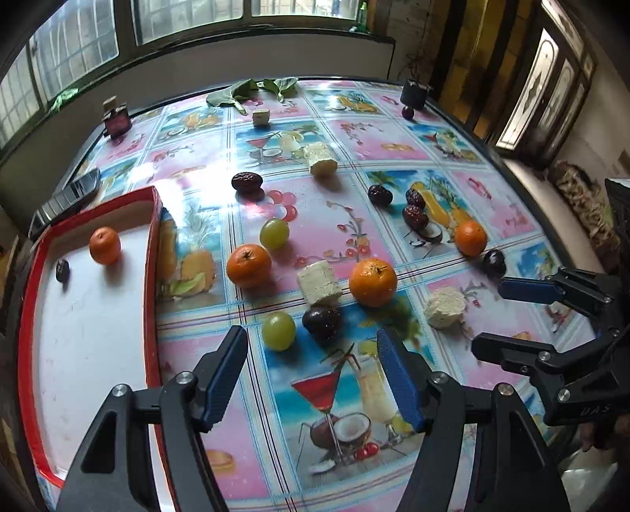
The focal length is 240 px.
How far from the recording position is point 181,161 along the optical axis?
0.267m

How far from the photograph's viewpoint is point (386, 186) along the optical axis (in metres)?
0.258

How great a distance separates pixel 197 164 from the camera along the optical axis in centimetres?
26.2

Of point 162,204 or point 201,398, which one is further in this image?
point 162,204

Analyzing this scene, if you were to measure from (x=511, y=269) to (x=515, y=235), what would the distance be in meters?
0.069

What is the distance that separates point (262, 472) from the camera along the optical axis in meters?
0.114

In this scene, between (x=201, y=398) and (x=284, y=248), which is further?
(x=284, y=248)

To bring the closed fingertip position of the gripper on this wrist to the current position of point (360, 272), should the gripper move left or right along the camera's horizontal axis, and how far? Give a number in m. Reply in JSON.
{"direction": "right", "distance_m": 0.034}

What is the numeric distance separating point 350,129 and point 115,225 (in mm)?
343

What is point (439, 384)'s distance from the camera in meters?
0.066

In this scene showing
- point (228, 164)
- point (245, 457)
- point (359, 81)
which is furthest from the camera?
point (359, 81)

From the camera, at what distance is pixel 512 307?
18.8cm

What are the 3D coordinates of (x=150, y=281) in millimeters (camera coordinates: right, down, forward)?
(-126, 11, 158)

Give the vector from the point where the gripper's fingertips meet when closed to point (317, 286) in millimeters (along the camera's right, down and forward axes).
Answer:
(4, -21, 33)

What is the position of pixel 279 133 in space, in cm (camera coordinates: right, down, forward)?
(-4.6, -18.7, 30.4)

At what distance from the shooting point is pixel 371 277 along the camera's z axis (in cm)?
16.3

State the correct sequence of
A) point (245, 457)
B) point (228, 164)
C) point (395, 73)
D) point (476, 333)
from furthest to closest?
point (395, 73)
point (228, 164)
point (476, 333)
point (245, 457)

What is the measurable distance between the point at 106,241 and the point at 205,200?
0.369ft

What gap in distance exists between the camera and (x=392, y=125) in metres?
0.349

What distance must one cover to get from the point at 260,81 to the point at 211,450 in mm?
636

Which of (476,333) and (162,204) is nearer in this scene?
(476,333)

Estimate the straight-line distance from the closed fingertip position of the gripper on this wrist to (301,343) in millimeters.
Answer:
41

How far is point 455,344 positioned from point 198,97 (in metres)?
0.614

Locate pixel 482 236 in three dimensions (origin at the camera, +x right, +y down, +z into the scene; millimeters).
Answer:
(165, -30, 193)

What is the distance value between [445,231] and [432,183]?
8.2 centimetres

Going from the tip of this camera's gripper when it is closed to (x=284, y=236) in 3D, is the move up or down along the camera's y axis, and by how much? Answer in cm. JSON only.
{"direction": "up", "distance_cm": 5.9}

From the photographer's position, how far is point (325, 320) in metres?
0.155
